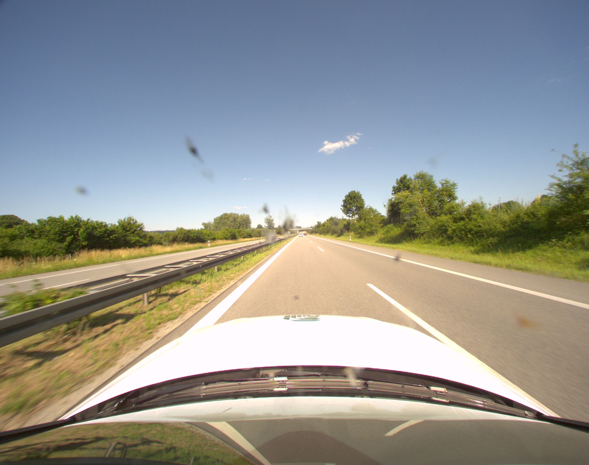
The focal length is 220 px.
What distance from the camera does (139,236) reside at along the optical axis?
33836 millimetres

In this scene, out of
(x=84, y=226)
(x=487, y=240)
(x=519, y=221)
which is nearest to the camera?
(x=519, y=221)

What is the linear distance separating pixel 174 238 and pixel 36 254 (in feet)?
73.1

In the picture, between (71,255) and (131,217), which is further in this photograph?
(131,217)

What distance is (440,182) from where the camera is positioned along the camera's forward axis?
26.5 metres

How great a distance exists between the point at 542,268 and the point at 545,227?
534 cm

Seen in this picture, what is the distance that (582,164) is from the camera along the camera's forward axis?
390 inches

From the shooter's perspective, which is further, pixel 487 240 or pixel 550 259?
pixel 487 240

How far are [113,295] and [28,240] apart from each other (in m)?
29.0

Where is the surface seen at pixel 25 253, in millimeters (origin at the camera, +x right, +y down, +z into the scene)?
(-24726, 2015, 19926)

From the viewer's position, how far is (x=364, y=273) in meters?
8.05

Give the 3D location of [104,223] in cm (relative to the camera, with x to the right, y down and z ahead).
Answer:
(-2491, -103, 2825)

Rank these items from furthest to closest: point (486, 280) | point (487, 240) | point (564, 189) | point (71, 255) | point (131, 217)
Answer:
point (131, 217)
point (71, 255)
point (487, 240)
point (564, 189)
point (486, 280)

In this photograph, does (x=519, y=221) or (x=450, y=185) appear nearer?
(x=519, y=221)

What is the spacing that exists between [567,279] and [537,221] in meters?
6.54

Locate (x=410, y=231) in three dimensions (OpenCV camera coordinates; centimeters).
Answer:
(1268, 7, 2488)

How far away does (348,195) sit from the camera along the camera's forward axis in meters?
53.8

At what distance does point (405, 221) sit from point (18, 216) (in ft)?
402

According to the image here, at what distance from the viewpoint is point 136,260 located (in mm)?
17977

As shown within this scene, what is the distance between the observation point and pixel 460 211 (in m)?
18.1

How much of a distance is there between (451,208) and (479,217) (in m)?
2.95

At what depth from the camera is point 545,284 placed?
6.10m

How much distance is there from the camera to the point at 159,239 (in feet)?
128
